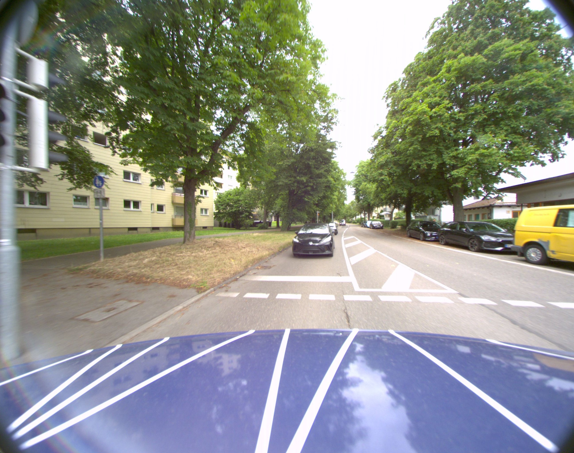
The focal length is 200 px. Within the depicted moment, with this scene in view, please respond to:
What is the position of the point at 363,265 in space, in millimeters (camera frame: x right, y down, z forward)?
(2789, 1367, 7498)

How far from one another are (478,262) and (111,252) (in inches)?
628

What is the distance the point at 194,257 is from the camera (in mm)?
8168

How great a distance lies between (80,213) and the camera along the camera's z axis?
1554cm

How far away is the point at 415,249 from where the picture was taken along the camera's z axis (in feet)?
36.2

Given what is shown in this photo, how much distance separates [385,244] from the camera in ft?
43.9

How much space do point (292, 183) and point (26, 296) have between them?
1681cm

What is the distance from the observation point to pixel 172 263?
272 inches

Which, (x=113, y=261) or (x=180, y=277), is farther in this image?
(x=113, y=261)

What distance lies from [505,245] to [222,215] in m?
27.4

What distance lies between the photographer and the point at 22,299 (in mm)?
4293

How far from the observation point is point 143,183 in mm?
19557

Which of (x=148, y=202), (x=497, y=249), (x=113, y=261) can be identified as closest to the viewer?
(x=113, y=261)

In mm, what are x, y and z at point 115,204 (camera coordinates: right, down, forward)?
(-15028, -2093, 17559)

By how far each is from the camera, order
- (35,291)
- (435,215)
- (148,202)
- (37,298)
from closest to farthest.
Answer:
(37,298) < (35,291) < (148,202) < (435,215)

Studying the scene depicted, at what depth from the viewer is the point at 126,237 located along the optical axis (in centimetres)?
1680

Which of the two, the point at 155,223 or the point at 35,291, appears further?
the point at 155,223

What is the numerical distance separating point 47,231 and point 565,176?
112ft

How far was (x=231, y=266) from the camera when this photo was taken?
663cm

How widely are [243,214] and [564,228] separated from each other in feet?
89.2

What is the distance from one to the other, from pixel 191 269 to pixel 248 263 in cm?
190

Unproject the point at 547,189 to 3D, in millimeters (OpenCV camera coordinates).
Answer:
(18048, -2761, 14036)

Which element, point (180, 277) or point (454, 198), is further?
point (454, 198)
